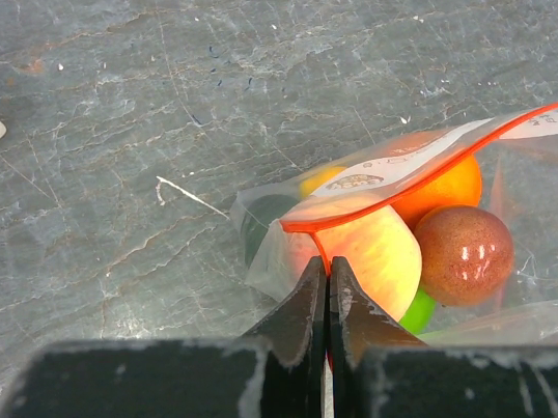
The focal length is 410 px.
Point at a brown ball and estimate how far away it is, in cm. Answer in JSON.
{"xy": [468, 252], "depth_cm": 22.2}
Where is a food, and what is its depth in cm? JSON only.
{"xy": [456, 187], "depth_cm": 26.4}
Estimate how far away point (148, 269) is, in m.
0.320
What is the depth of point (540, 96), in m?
0.474
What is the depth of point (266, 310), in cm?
33.8
